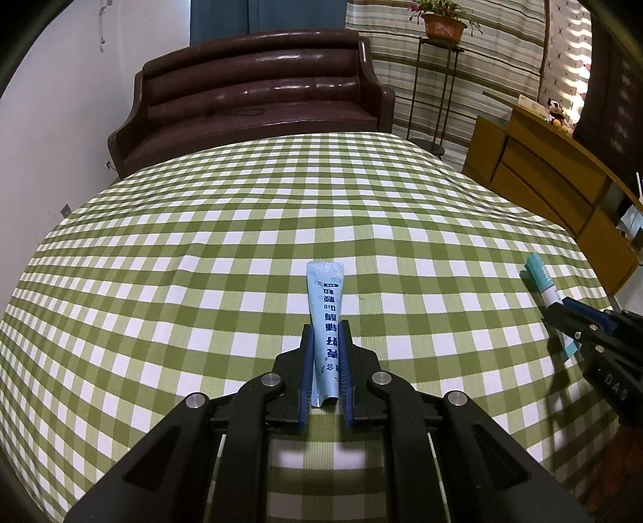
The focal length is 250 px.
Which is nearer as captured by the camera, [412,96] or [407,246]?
[407,246]

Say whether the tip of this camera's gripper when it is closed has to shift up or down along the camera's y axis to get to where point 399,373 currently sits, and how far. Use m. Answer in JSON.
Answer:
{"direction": "down", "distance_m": 0.021}

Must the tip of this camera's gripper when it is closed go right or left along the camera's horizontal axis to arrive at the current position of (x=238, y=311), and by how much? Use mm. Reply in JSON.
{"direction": "left", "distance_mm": 54}

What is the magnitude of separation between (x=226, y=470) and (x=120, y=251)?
23.5 cm

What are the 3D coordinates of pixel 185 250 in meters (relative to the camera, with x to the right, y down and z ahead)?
(-0.114, -0.016, 0.180)

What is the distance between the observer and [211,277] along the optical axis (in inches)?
6.42

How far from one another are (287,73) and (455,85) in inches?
49.31

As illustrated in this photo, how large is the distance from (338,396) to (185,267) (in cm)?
14.4

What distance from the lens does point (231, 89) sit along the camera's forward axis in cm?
135.5

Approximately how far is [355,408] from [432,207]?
218 millimetres

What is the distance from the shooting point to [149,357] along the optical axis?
4.74 inches

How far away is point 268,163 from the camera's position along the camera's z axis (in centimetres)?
30.8

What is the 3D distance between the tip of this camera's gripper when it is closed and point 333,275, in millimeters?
39

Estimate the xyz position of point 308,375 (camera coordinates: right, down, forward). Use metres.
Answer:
(-0.006, 0.038, 0.083)

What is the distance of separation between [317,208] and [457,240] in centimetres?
12.6

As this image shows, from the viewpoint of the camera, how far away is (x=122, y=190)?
29.1 cm

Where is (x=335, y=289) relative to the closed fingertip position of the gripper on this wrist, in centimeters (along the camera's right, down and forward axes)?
(0.6, -2.4, 1.3)

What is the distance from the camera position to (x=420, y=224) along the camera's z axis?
0.194 m

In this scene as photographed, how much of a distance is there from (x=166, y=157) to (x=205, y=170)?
1.281 metres

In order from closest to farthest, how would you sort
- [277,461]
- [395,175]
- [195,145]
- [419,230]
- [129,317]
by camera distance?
[277,461] → [129,317] → [419,230] → [395,175] → [195,145]

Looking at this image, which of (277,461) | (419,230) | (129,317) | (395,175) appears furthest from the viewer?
(395,175)

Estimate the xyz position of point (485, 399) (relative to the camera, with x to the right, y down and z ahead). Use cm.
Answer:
(9.4, 7.5, 10.7)

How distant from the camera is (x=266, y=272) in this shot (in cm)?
16.6

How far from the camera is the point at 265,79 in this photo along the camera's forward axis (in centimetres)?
140.0

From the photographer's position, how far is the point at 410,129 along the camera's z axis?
5.317 feet

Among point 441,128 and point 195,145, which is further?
point 441,128

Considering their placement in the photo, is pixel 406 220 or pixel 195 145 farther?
pixel 195 145
